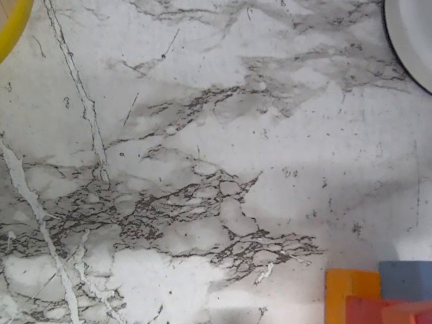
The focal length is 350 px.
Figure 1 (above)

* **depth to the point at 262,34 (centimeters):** 25
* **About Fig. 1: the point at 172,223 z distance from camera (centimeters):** 20
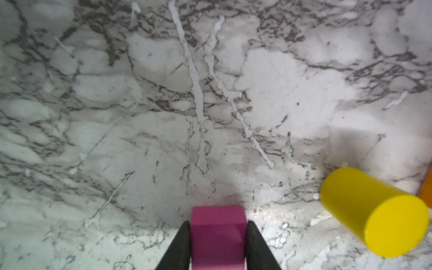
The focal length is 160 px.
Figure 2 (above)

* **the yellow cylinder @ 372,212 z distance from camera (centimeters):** 7
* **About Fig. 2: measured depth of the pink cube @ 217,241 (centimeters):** 8
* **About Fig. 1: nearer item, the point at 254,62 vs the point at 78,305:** point at 78,305
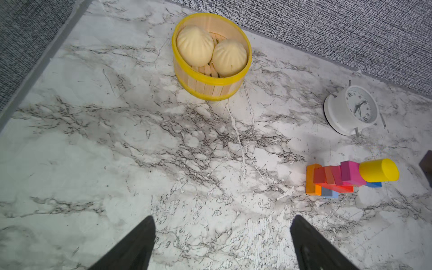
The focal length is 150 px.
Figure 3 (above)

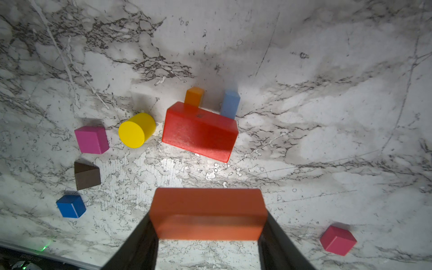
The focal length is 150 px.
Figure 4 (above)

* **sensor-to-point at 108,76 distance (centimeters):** 17
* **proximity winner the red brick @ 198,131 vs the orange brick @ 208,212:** orange brick
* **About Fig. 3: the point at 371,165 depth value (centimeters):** 23
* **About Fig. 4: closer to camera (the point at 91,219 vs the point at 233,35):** point at 233,35
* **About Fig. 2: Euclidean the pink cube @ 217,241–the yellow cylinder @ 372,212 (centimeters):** 7
